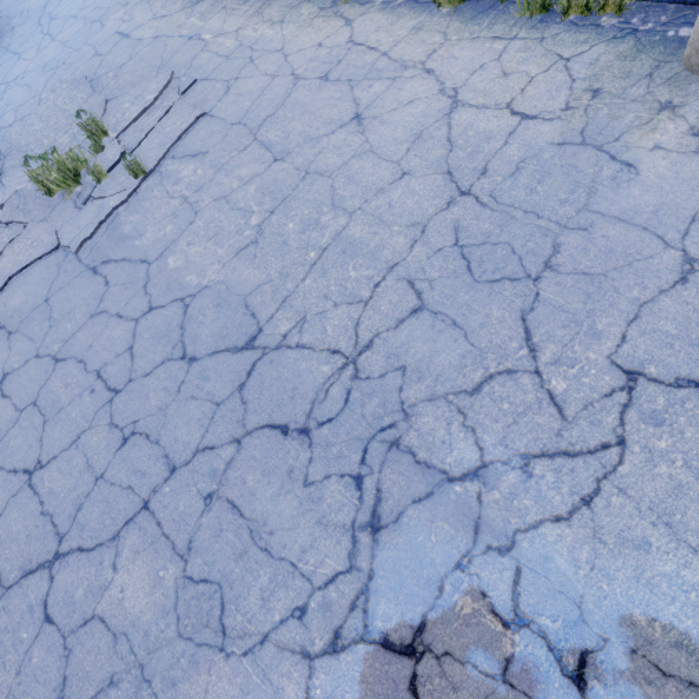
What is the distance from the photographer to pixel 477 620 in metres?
2.36

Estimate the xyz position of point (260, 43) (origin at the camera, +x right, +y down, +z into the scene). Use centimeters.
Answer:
(-119, -400, 573)

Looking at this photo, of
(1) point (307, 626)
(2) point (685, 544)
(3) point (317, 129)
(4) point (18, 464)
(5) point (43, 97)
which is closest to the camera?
(2) point (685, 544)

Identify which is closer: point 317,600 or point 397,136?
point 317,600

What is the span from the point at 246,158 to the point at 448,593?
4.40 metres

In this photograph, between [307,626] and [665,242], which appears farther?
[665,242]

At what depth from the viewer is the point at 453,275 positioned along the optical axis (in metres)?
3.34

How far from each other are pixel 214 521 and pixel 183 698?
0.99 meters

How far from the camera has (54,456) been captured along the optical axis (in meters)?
3.62

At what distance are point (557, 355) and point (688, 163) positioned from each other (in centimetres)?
170

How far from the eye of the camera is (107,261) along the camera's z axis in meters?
4.61

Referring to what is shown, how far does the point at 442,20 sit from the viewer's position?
479 centimetres

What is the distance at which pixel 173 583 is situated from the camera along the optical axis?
286 centimetres

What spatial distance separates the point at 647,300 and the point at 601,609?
1.80 m

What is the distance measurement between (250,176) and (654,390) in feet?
12.9

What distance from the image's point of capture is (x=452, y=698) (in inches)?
88.3

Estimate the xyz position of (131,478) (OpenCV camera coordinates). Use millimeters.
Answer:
(-1703, 1007, 3311)

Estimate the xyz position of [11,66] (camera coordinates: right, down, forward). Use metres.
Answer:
(-6.67, -5.56, 8.25)

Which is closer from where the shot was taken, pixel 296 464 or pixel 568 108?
pixel 296 464

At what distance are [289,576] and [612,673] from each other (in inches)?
66.4

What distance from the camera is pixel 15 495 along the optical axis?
355cm

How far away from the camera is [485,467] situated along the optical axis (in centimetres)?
269

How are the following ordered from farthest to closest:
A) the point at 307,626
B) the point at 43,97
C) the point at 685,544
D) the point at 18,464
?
1. the point at 43,97
2. the point at 18,464
3. the point at 307,626
4. the point at 685,544
